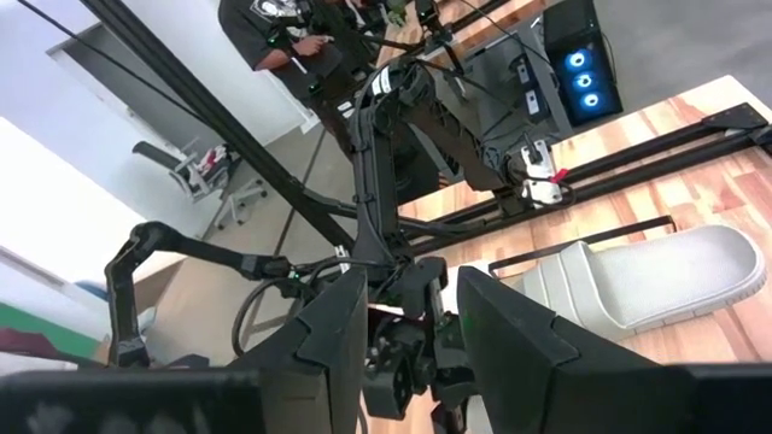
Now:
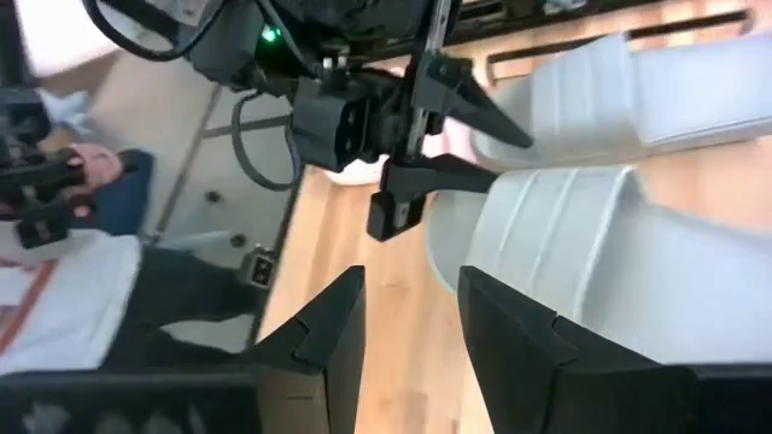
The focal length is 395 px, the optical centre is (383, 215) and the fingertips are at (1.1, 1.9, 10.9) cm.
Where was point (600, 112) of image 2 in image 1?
[581, 309]
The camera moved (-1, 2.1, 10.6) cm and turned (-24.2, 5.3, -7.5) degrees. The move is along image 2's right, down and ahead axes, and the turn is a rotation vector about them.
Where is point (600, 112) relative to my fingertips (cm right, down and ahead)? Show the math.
In image 1: (581, 309)
Lens distortion: small
With the camera's turn undone = (581, 309) rotated by (24.2, -5.3, 7.5) degrees = (531, 161)
Shift in x = 531 − 600 = -69 px
Pixels from centre = 531 − 383 = 148 px
Depth = (focal length × move right − pixels from centre × move ahead) ÷ shift = (395 × (-1) − 148 × 10.6) ÷ (-69) = (-395 − 1568.8) ÷ (-69) = -1963.8 ÷ (-69) = 28.5 cm
Right of the camera = (x − centre x) × depth ÷ focal length = (600 − 383) × 28.5 ÷ 395 = 15.7 cm
Down from the camera = (y − centre y) × depth ÷ focal length = (112 − 215) × 28.5 ÷ 395 = -7.4 cm
Offset = (right, down, depth) − fingertips = (15.7, -7.4, 28.5) − (1.1, 1.9, 10.9) = (14.6, -9.3, 17.6) cm
Would the fingertips close on that exact spot? no
